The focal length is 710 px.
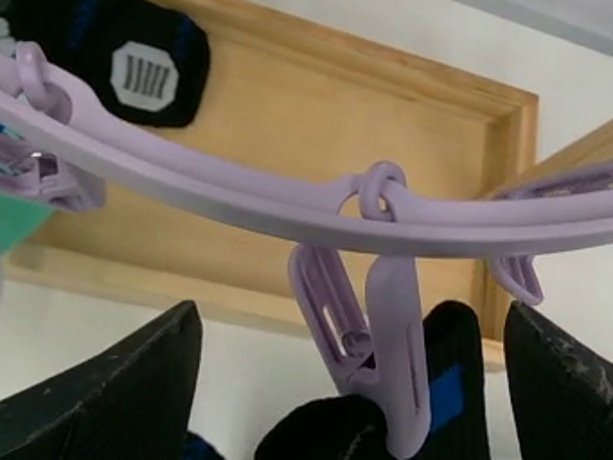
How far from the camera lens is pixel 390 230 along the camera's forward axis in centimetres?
13.1

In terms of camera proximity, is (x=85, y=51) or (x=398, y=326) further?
(x=85, y=51)

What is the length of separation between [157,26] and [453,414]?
1.366ft

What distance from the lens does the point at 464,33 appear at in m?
0.658

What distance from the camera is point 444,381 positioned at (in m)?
0.176

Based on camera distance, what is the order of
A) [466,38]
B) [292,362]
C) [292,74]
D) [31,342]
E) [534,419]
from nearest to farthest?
1. [534,419]
2. [31,342]
3. [292,362]
4. [292,74]
5. [466,38]

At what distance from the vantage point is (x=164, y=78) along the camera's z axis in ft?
1.695

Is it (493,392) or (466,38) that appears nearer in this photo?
(493,392)

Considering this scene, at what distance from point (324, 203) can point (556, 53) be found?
24.75 inches

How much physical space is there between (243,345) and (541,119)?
35.6 centimetres

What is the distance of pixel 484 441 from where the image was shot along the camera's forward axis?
0.630ft

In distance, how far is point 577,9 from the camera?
2.267 ft

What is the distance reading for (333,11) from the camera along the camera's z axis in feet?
2.053

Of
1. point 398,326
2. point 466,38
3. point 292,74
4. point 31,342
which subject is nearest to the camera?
point 398,326

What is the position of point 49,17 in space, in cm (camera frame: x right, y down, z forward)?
(-17.4, -14.5, 49.2)

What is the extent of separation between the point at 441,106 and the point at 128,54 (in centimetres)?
26.5

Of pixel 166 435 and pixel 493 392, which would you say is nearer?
pixel 166 435

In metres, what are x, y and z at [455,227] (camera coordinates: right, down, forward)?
(0.029, -0.001, 0.132)

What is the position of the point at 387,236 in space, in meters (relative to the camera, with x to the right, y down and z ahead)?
(0.015, 0.001, 0.131)

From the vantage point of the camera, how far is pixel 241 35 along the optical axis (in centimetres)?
56.5

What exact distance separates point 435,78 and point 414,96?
0.033 metres

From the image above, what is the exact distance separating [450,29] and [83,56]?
336 millimetres

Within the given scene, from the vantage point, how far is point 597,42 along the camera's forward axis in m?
0.705
